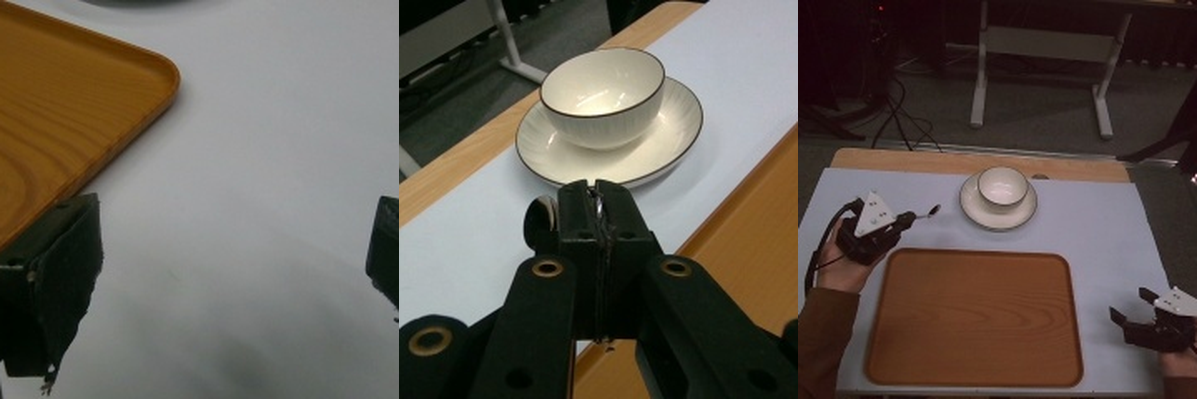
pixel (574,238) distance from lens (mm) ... 83
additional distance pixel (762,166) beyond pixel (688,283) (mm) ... 241
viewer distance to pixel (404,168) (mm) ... 1410
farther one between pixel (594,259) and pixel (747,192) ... pixel (747,192)
